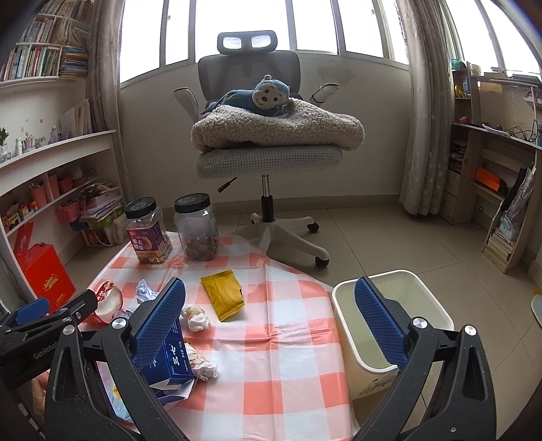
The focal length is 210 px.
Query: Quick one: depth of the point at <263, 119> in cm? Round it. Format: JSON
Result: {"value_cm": 54}
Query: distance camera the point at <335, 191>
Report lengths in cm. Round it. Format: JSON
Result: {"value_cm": 140}
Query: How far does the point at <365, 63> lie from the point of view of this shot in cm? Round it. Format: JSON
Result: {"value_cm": 100}
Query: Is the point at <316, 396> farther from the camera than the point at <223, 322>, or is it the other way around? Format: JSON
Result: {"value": "point at <223, 322>"}
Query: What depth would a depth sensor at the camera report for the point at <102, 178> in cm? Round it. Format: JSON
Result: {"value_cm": 116}
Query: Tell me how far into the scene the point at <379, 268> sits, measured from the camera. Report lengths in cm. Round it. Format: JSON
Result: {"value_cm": 82}
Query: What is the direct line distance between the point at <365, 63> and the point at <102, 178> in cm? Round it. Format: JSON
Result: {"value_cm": 204}
